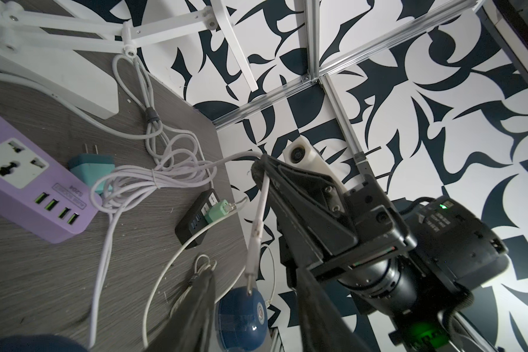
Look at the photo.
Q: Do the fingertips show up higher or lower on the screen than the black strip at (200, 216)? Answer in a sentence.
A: The fingertips are lower in the shot.
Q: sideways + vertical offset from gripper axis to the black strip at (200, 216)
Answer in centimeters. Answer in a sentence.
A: Move the gripper 10.8 centimeters left and 18.3 centimeters down.
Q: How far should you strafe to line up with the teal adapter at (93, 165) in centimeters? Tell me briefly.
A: Approximately 19.2 centimeters left.
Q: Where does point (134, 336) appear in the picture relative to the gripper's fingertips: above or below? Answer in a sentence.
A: In the picture, point (134, 336) is below the gripper's fingertips.
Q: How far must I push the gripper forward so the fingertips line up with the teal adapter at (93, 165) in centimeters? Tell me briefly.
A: Something like 15.3 centimeters.
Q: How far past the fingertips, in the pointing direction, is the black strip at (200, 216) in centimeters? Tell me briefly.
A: 26.8 centimeters.
